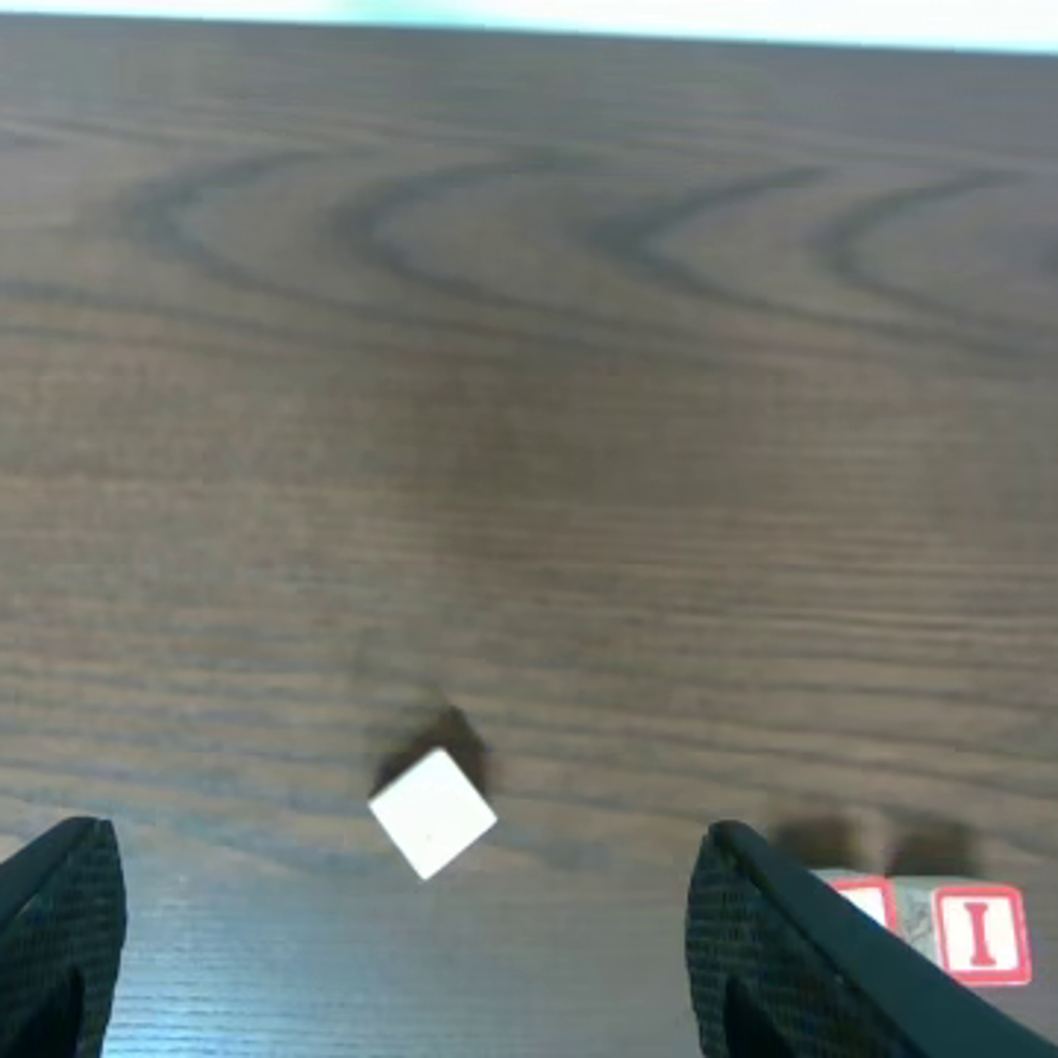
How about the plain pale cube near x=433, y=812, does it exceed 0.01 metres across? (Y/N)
Y

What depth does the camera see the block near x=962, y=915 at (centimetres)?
30.9 centimetres

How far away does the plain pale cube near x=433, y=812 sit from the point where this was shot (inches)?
12.1 inches

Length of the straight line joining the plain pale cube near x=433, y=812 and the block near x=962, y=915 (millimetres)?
177 millimetres

